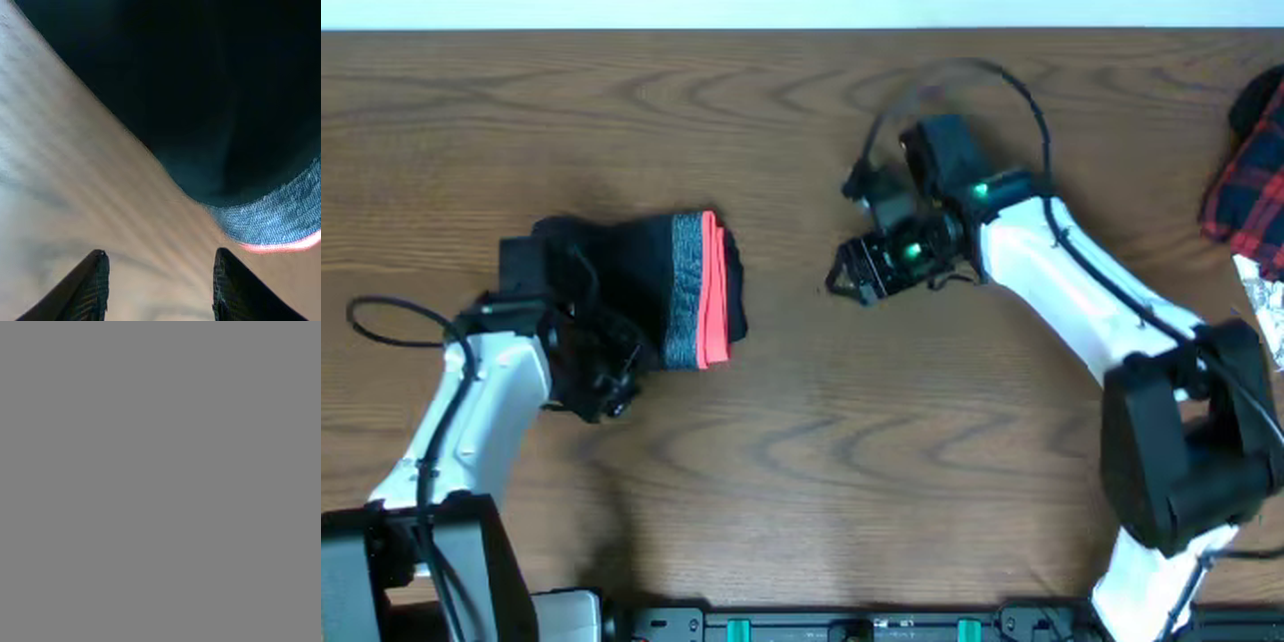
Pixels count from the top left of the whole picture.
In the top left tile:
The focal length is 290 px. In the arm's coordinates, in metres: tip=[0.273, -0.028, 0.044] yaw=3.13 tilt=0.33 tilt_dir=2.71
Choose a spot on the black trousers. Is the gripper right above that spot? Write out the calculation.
Black trousers: at (224, 89)
Where the gripper would land: (119, 169)
Offset right in the picture ≈ 0.047 m
Offset up in the picture ≈ 0.038 m
Picture right, in the arm's axes = (cos(yaw), sin(yaw)) = (cos(3.13), sin(3.13)) = (-1.000, 0.012)
Picture up, in the arm's axes = (-sin(yaw), cos(yaw)) = (-0.012, -1.000)
Move = offset right * picture right + offset up * picture up = 0.047 * (-1.000, 0.012) + 0.038 * (-0.012, -1.000) = (-0.047, -0.037) m
Target = tip + move = (0.273, -0.028) + (-0.047, -0.037) = (0.226, -0.065) m
Length of the move = sqrt((-0.047)^2 + (-0.037)^2) = 0.060 m
Lined up (within 0.02 m)? 0.060 >= 0.02, so no
